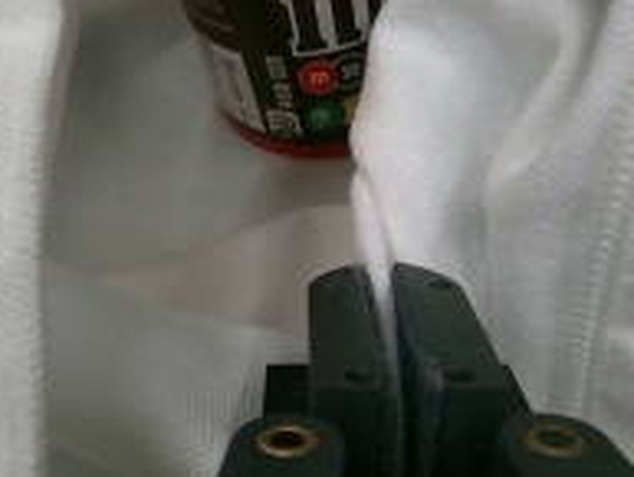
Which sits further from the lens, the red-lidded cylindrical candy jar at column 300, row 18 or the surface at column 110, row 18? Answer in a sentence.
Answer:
Looking at the surface at column 110, row 18 and the red-lidded cylindrical candy jar at column 300, row 18, the one further back is the surface at column 110, row 18.
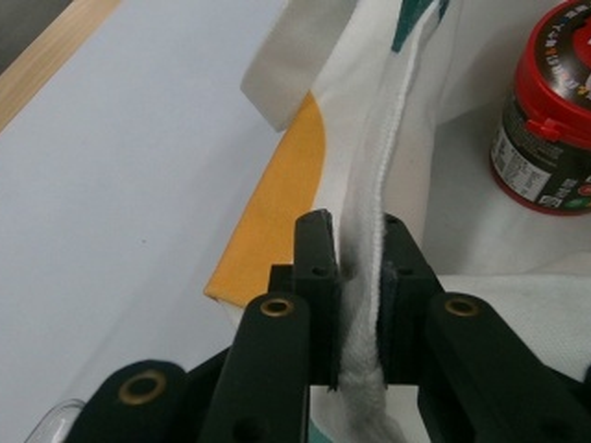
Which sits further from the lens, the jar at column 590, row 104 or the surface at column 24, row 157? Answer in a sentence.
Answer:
Looking at the surface at column 24, row 157 and the jar at column 590, row 104, the one further back is the surface at column 24, row 157.
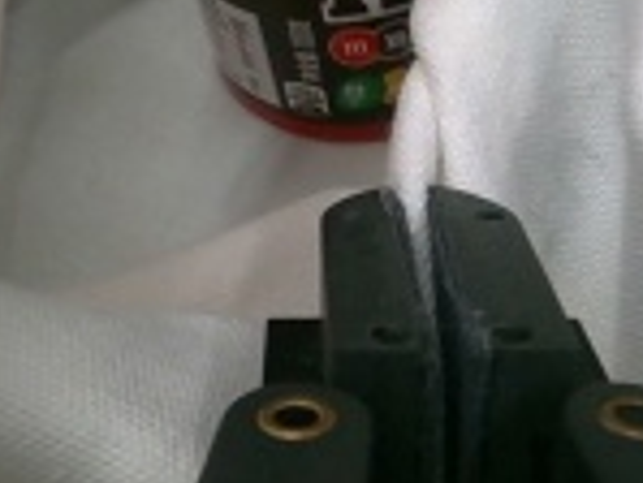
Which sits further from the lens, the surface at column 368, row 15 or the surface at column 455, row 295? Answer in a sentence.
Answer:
Looking at the surface at column 455, row 295 and the surface at column 368, row 15, the one further back is the surface at column 368, row 15.
